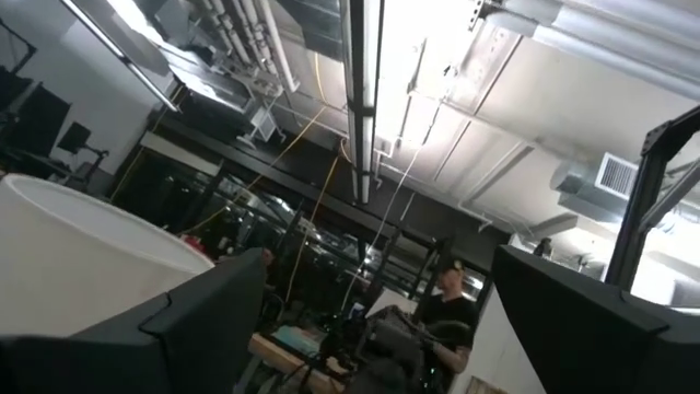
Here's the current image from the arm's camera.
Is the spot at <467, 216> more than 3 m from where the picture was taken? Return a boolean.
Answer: true
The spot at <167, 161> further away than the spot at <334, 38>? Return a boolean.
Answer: true
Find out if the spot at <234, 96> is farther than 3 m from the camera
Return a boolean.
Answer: true
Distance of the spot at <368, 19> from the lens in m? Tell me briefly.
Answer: The spot at <368, 19> sits about 1.71 m away.
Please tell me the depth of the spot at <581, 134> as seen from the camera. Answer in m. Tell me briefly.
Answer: It's roughly 2.98 m from the lens.
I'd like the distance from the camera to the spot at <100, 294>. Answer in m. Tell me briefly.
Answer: The camera is 0.21 m from the spot at <100, 294>.
